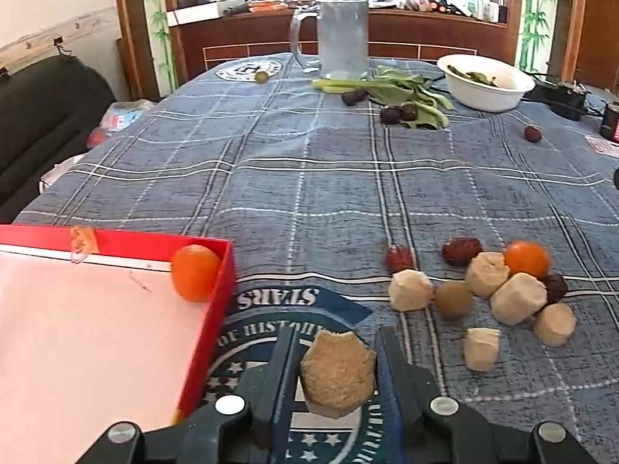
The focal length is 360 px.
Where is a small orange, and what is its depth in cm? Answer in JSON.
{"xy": [196, 265], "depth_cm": 19.3}
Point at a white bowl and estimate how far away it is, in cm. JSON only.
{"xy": [511, 80], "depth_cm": 47.0}
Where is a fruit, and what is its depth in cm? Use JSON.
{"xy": [528, 257], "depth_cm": 20.5}
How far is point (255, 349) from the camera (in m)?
0.188
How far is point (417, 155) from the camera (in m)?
0.346
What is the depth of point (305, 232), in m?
0.260
